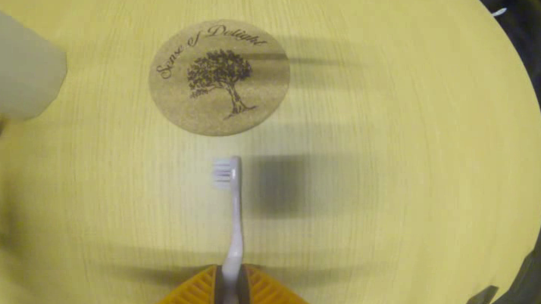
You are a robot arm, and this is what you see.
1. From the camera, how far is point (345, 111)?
163 mm
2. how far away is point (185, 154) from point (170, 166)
13 mm
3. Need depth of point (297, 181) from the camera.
154 mm
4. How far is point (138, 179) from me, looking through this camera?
143 mm
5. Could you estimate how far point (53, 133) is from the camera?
137 mm
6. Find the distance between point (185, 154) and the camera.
148 mm
